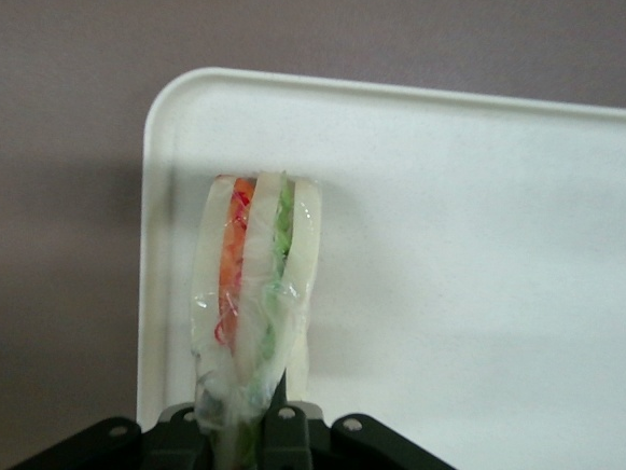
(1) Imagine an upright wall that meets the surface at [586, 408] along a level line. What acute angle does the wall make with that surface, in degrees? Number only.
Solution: 90
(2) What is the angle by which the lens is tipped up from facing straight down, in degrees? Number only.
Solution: 12
